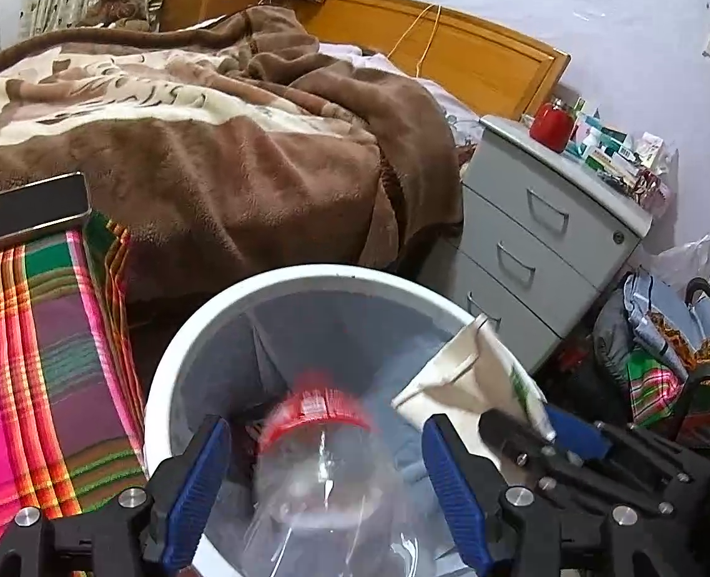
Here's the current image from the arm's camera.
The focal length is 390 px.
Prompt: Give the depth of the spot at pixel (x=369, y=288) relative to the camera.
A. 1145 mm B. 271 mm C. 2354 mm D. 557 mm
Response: B.

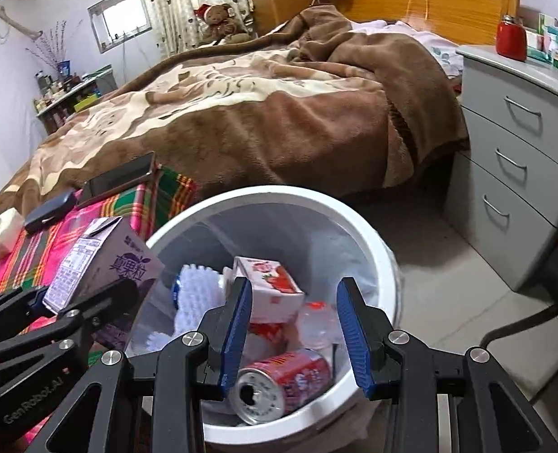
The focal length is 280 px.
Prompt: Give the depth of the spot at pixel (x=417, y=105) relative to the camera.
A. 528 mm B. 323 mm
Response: A.

